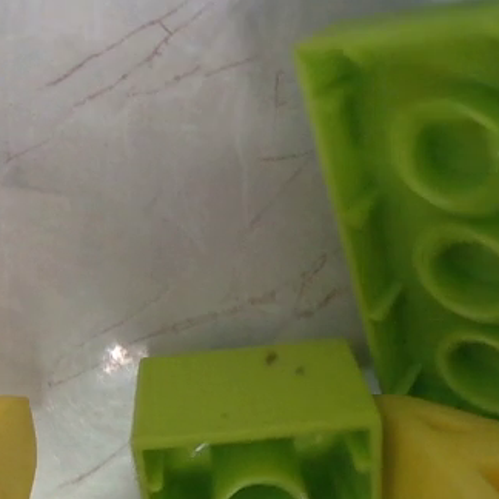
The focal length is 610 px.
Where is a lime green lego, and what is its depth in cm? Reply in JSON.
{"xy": [257, 442], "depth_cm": 8.1}
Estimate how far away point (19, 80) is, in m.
0.08
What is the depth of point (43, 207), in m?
0.09
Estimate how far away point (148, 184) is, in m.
0.09
